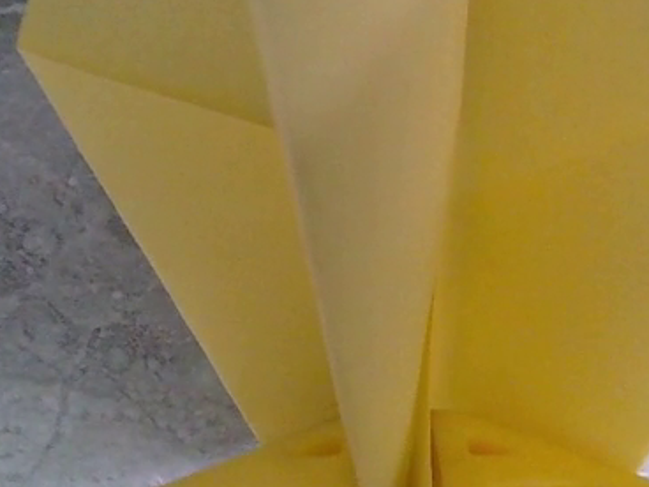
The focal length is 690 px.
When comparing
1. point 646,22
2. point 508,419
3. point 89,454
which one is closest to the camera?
point 646,22

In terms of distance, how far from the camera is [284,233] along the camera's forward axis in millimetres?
74

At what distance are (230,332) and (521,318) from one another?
0.107 feet

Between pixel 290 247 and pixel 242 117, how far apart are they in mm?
15

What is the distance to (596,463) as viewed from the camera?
0.241 feet

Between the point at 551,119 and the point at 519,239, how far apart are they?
0.013m

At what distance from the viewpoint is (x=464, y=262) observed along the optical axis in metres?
0.071

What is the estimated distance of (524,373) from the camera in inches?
3.01

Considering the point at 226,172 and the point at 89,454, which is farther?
the point at 89,454

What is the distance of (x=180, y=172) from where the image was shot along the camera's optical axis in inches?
2.78

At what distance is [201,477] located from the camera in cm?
7.6

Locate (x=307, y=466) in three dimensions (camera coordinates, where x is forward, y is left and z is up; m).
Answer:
(0.076, 0.002, -0.024)

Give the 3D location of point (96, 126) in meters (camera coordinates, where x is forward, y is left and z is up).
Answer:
(0.067, 0.022, 0.011)

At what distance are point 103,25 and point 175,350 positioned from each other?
4.9 cm

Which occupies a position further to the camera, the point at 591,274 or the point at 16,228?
the point at 16,228

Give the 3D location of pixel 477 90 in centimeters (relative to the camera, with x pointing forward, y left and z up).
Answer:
(6.5, -1.5, 1.5)

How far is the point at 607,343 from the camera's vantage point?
0.073 metres

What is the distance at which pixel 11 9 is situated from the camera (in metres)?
0.081

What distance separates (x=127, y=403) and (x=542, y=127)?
69 mm

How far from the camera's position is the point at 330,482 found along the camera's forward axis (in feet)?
0.240

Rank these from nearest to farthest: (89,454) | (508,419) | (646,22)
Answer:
1. (646,22)
2. (508,419)
3. (89,454)

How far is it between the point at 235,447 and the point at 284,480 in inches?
1.25

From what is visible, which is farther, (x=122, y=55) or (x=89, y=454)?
(x=89, y=454)
